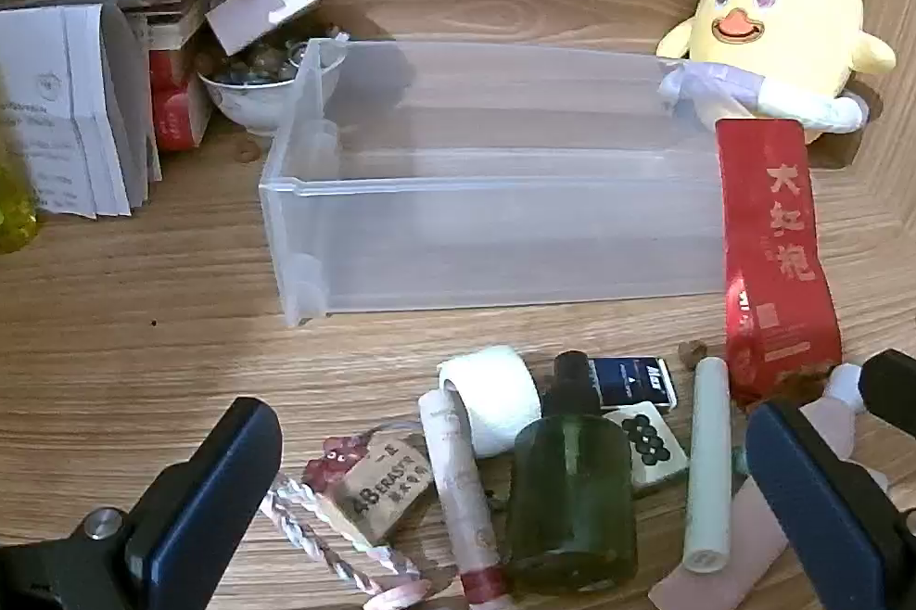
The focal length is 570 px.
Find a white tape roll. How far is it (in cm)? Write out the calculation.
Pixel: (496, 386)
Endpoints: (466, 410), (532, 377)
Size in pixels = √((532 - 466)² + (410 - 377)²) = 74 px
Actual size ≈ 2.6 cm
Distance = focal length × actual size / size in pixels = 570 × 2.6 / 74 = 20.0 cm
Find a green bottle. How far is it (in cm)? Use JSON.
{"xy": [568, 527], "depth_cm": 14.5}
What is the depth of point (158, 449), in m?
0.186
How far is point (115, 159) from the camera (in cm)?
27.1
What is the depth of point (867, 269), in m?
0.327
